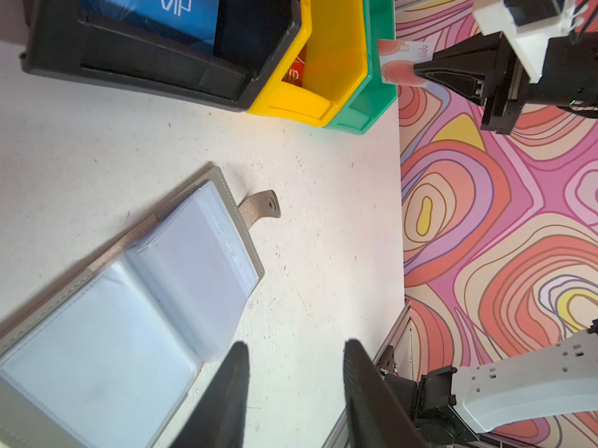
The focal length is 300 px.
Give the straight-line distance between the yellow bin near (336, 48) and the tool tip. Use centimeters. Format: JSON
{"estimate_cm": 26.8}

